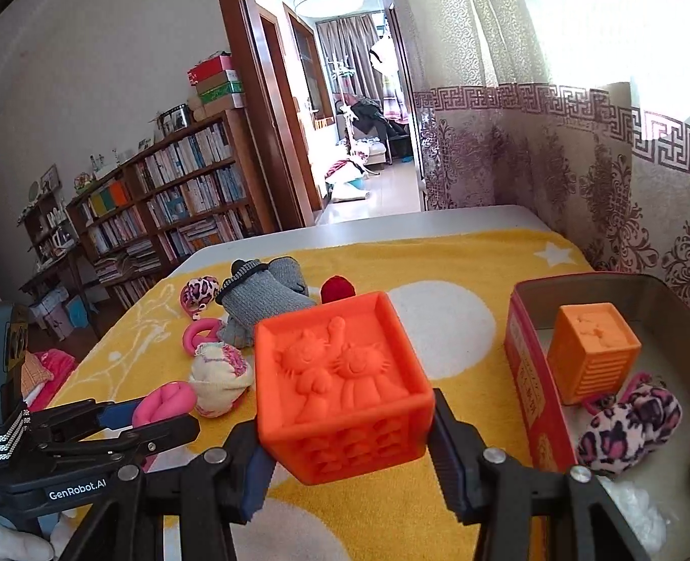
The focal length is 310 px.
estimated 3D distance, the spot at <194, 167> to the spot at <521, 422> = 186.4 centimeters
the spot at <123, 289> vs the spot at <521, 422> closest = The spot at <521, 422>
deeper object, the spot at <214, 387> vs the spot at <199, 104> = The spot at <199, 104>
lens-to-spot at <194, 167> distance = 155.8 centimeters
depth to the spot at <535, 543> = 10.0 centimeters
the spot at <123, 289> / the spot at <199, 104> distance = 156.2 centimeters
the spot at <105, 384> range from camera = 31.8 centimeters
